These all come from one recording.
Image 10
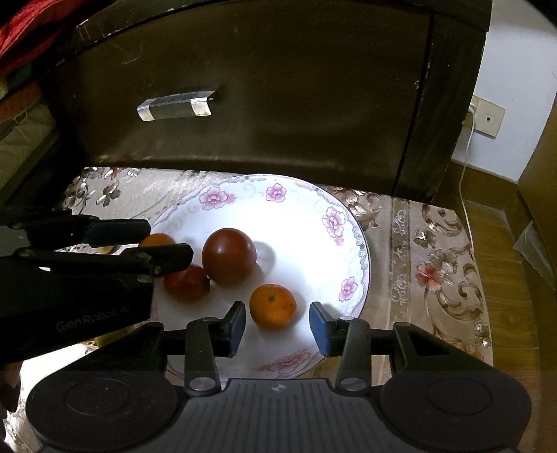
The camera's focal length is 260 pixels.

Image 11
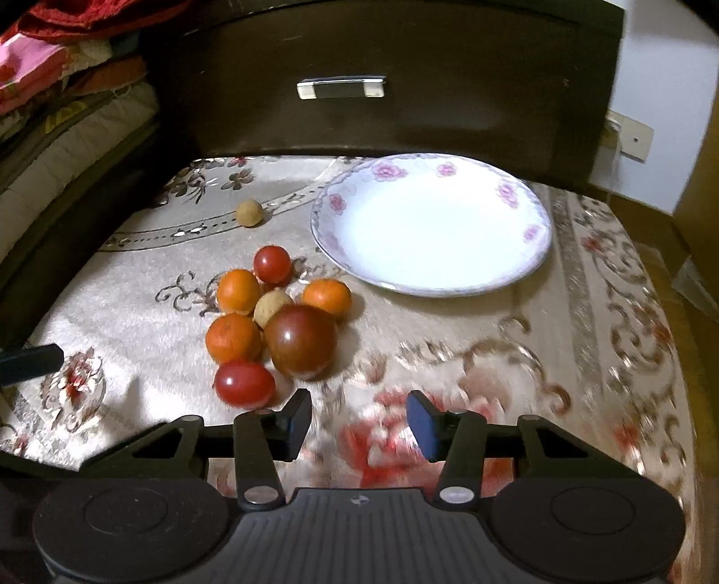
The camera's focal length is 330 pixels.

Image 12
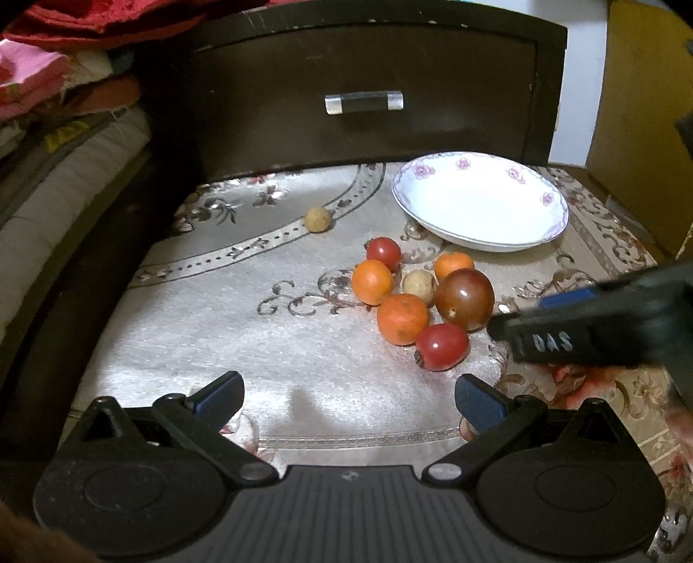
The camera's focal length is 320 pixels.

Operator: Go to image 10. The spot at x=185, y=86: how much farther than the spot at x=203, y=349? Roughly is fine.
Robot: ~13 cm
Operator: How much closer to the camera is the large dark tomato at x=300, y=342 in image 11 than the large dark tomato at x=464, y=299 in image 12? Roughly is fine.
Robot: 3 cm
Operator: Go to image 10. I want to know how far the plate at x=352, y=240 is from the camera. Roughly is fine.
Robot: ~18 cm
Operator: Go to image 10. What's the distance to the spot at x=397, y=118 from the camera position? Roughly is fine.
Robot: ~19 cm
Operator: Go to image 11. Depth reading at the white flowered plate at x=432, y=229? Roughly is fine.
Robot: ~26 cm
